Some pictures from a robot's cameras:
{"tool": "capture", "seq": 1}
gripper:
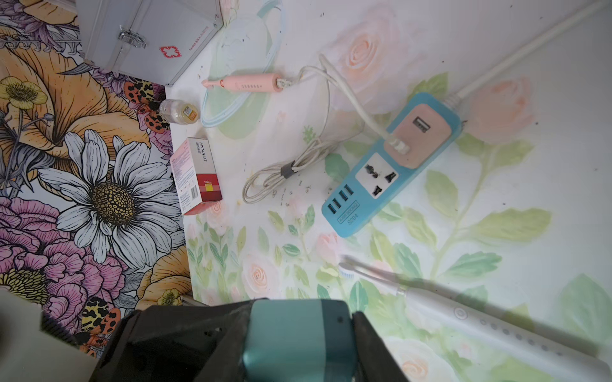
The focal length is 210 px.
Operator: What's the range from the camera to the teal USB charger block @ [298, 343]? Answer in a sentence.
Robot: It's roughly 73 millimeters from the lens.
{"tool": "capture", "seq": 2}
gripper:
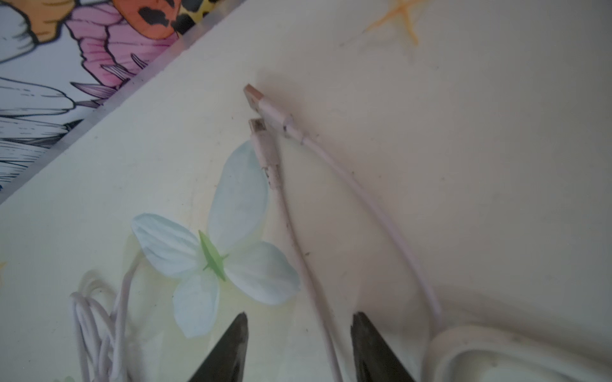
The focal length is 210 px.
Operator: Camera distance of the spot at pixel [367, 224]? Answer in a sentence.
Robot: I'd say 100 millimeters.
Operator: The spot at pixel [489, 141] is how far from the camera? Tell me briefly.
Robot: Roughly 85 millimeters from the viewpoint.
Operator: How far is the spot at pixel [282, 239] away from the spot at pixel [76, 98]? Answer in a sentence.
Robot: That's roughly 203 millimeters.
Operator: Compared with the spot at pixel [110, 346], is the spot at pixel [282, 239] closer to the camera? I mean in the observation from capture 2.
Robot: Yes.
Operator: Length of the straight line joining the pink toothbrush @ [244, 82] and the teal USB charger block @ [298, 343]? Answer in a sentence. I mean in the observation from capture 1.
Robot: I get 368 millimeters.
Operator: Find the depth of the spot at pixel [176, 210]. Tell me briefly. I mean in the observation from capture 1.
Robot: Close to 631 millimeters.
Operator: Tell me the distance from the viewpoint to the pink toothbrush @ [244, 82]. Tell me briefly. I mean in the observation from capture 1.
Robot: 351 millimeters, roughly.
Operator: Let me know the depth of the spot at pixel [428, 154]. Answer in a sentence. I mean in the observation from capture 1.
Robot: It's 185 millimeters away.
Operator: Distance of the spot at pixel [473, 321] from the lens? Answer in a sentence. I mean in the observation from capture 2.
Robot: I'd estimate 86 millimeters.
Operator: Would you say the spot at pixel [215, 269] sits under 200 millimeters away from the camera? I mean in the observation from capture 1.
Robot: No.
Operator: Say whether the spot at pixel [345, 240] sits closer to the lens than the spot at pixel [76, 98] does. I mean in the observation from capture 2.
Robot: Yes.
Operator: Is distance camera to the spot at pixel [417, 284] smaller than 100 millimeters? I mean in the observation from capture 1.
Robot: No.
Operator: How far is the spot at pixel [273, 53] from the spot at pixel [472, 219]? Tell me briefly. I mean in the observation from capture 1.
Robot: Just about 339 millimeters.
